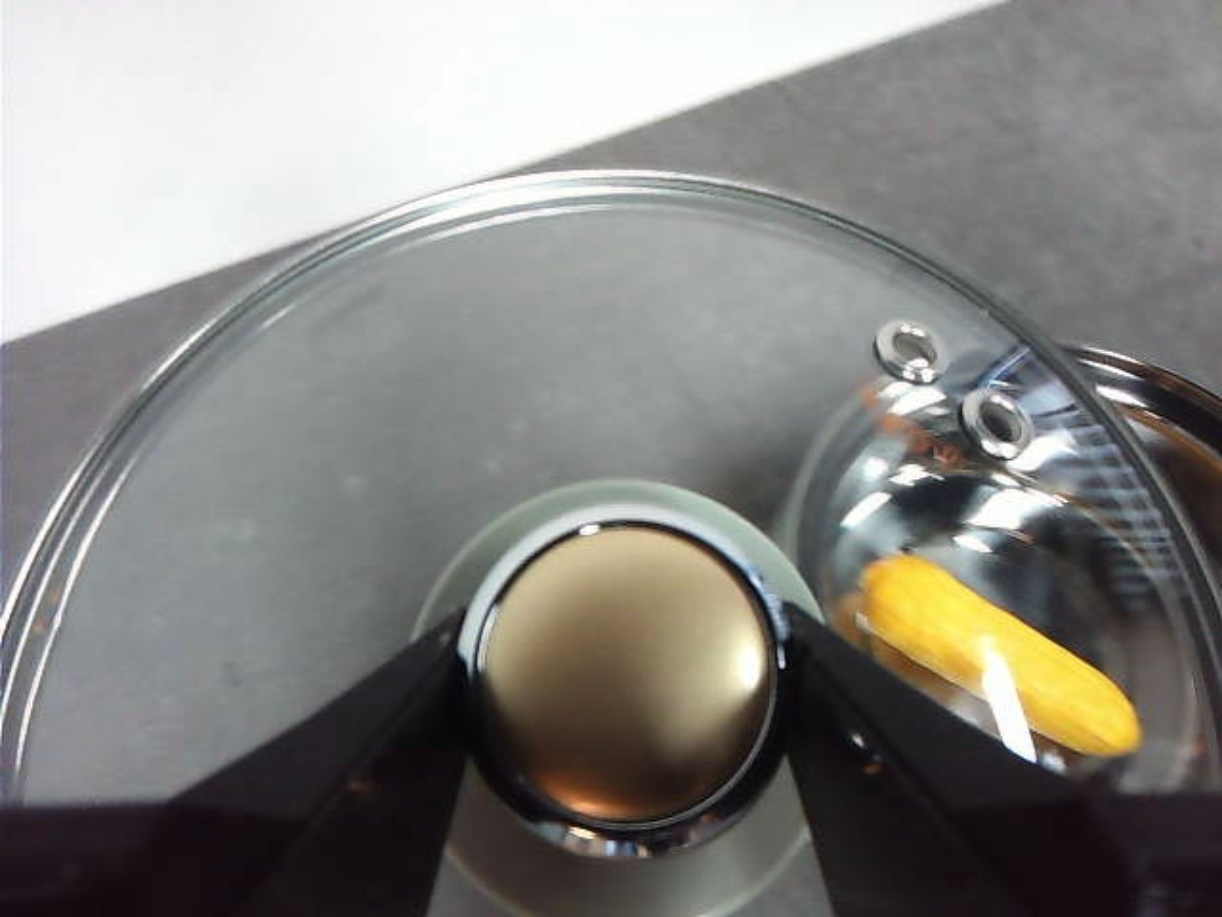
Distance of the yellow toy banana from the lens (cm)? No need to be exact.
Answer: about 40 cm
